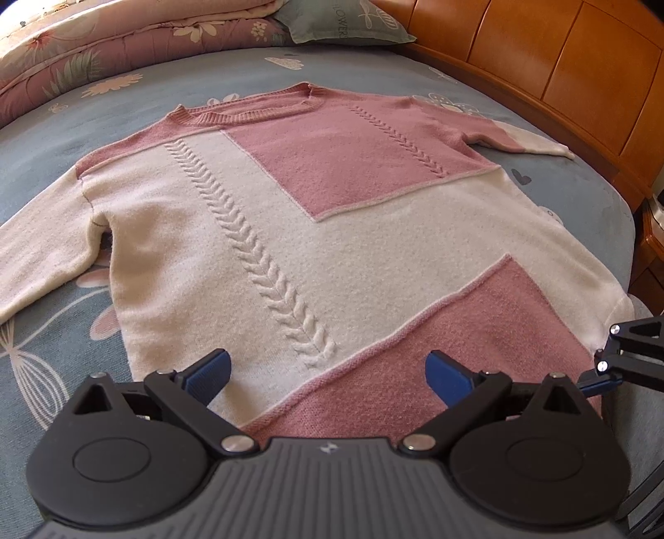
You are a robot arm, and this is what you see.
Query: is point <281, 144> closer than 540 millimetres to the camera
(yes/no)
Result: Yes
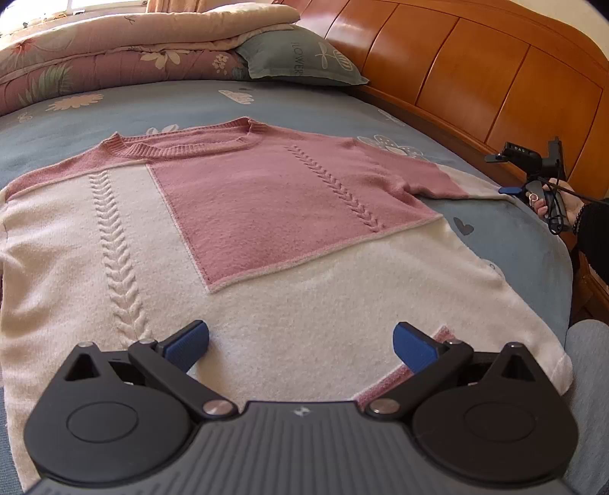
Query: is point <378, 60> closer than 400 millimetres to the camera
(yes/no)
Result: No
